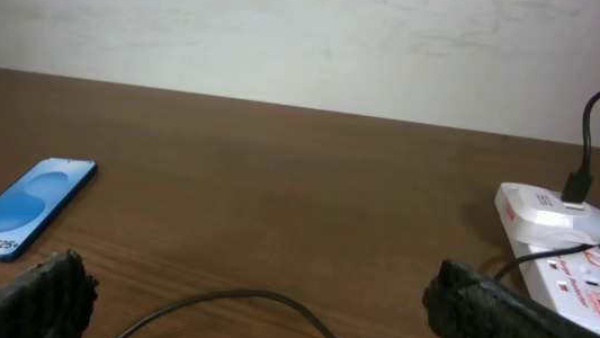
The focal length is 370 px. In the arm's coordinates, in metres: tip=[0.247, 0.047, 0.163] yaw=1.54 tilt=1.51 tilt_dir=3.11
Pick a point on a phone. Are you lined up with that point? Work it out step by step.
Phone: pixel (0, 231)
Spot straight below the gripper: below the image
Gap right in the image ≈ -0.247 m
Gap up in the image ≈ 0.191 m
Image right, in the arm's axes = (cos(yaw), sin(yaw)) = (cos(1.54), sin(1.54)) = (0.031, 1.000)
Image up, in the arm's axes = (-sin(yaw), cos(yaw)) = (-1.000, 0.031)
Move = gap right * image right + gap up * image up = -0.247 * (0.031, 1.000) + 0.191 * (-1.000, 0.031) = (-0.199, -0.241) m
New position = tip + move = (0.247, 0.047) + (-0.199, -0.241) = (0.048, -0.194) m
Length of the move = sqrt((-0.199)^2 + (-0.241)^2) = 0.313 m
Lined up (within 0.02 m)? 0.313 >= 0.02, so no
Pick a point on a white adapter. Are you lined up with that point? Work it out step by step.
White adapter: pixel (573, 282)
Spot straight below the gripper: below the image
Gap right in the image ≈ 0.241 m
Gap up in the image ≈ 0.131 m
Image right, in the arm's axes = (cos(yaw), sin(yaw)) = (cos(1.54), sin(1.54)) = (0.031, 1.000)
Image up, in the arm's axes = (-sin(yaw), cos(yaw)) = (-1.000, 0.031)
Move = gap right * image right + gap up * image up = 0.241 * (0.031, 1.000) + 0.131 * (-1.000, 0.031) = (-0.124, 0.245) m
New position = tip + move = (0.247, 0.047) + (-0.124, 0.245) = (0.123, 0.292) m
Length of the move = sqrt((-0.124)^2 + 0.245^2) = 0.275 m
Lined up (within 0.02 m)? 0.275 >= 0.02, so no
